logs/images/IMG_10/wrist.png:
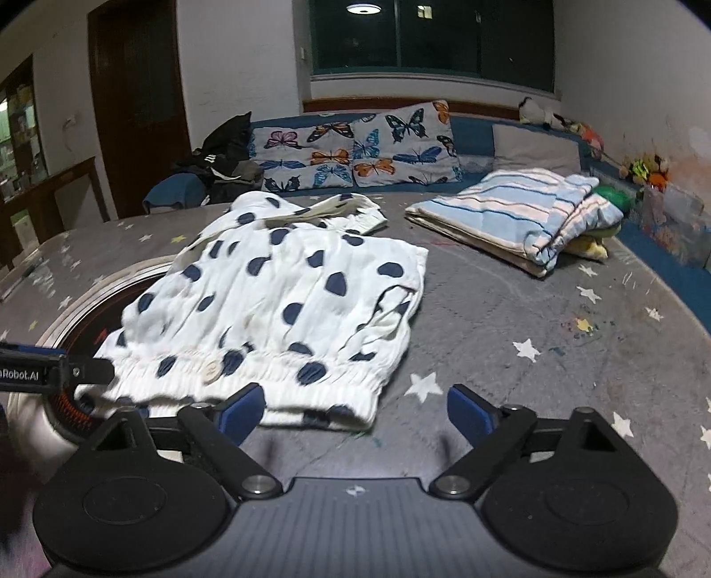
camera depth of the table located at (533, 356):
8.3 in.
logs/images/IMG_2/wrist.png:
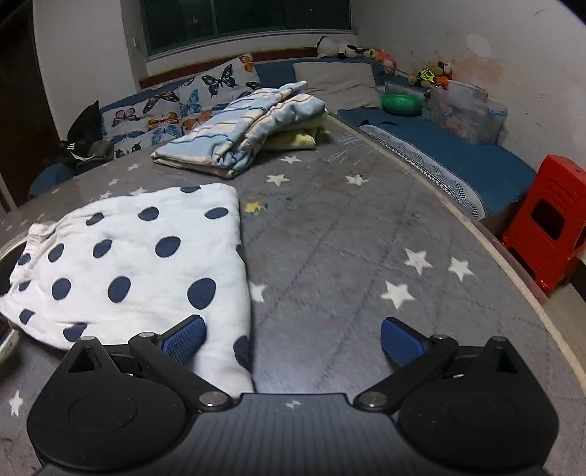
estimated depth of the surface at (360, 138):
14.8 in.
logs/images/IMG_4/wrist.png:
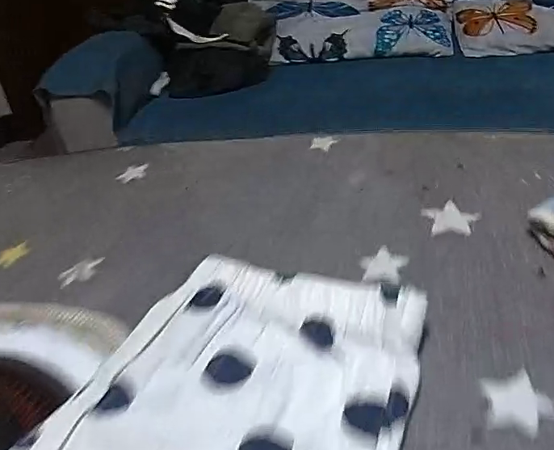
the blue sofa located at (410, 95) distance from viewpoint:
48.8 in.
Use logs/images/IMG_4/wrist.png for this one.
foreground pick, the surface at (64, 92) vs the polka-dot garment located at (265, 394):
The polka-dot garment located at (265, 394).
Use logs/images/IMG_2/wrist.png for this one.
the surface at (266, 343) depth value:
6.1 in.
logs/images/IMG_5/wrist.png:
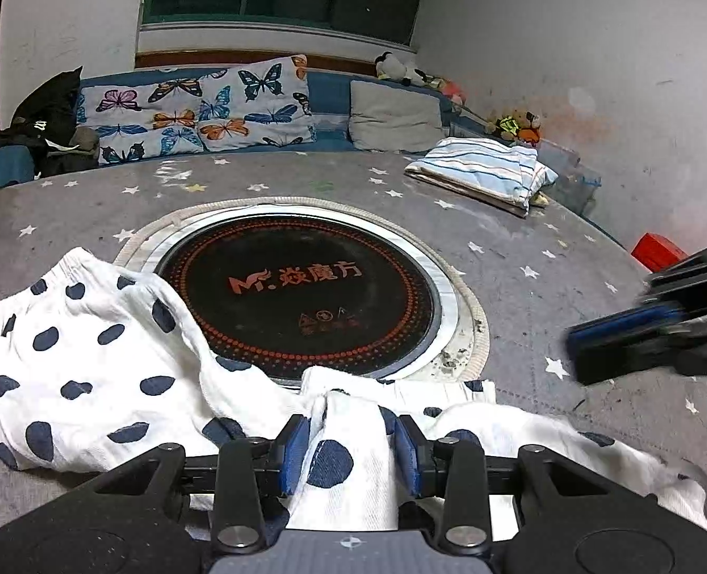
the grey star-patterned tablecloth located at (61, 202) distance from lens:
13.8 in.
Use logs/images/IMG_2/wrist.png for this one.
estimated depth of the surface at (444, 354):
2.8 in.
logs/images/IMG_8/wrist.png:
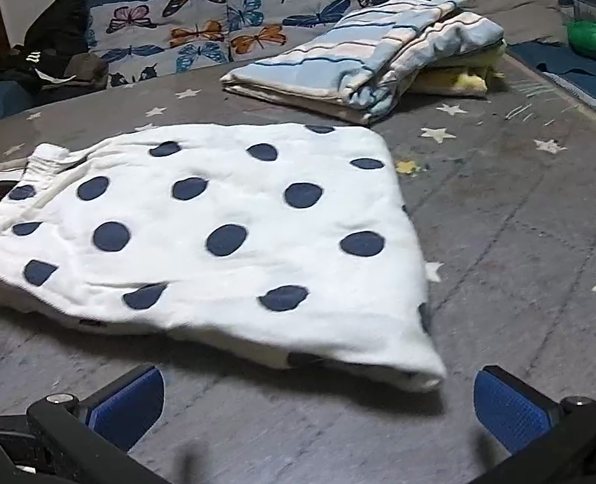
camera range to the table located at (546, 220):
9.8 in.
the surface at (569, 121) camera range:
13.8 in.
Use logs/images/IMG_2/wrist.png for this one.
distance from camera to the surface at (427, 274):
7.1 in.
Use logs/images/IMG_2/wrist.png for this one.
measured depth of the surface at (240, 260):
7.3 in.
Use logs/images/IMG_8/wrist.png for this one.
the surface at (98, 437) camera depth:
2.9 in.
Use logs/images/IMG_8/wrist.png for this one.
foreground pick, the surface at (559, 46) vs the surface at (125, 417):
The surface at (125, 417).
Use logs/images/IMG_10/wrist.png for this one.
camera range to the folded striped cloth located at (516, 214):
12.3 in.
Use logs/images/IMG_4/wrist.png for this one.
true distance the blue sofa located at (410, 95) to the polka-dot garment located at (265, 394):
43.9 in.
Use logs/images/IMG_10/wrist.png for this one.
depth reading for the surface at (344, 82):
78.8 in.
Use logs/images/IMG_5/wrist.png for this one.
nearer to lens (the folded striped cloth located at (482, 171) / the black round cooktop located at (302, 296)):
The black round cooktop.
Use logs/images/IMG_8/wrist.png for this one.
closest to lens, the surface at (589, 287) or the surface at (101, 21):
The surface at (589, 287).
